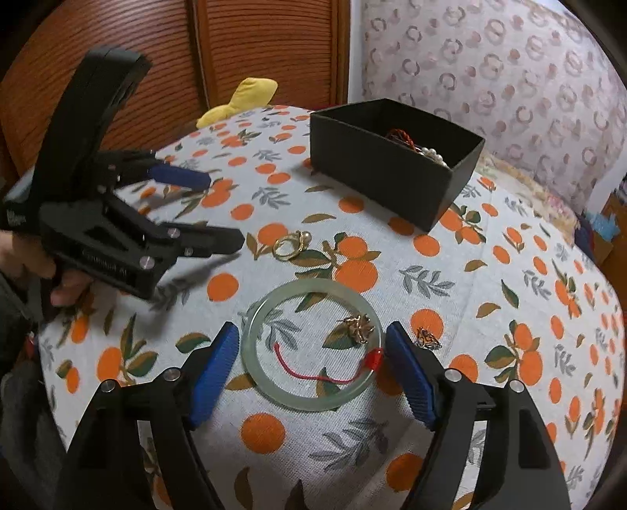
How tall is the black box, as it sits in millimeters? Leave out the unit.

58

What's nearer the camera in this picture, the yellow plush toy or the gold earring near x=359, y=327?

gold earring

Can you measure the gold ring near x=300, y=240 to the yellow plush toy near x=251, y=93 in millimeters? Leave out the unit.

525

